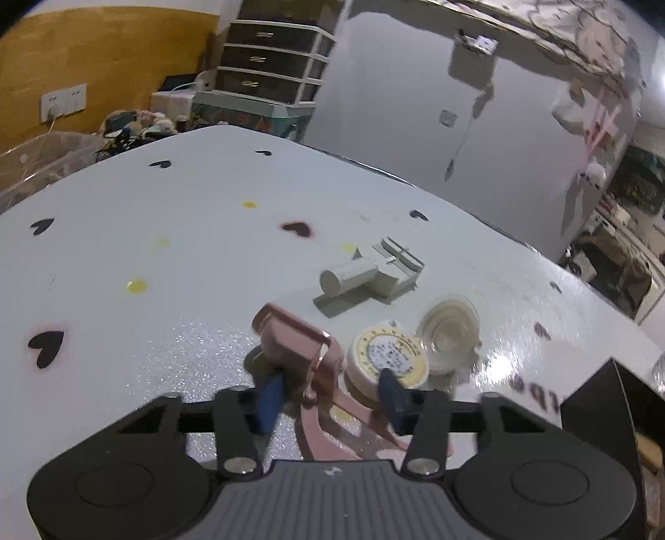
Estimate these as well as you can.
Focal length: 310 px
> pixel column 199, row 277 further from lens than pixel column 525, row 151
No.
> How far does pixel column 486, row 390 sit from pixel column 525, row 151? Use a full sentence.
A straight line from pixel column 525, row 151 to pixel column 486, row 390 would be 102.8 centimetres long.
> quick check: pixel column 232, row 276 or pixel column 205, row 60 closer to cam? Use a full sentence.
Of pixel column 205, row 60 and pixel column 232, row 276, the one nearer the lens is pixel column 232, row 276.
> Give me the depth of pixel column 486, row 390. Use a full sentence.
From where the picture was taken, pixel column 486, row 390 is about 20.7 centimetres away.
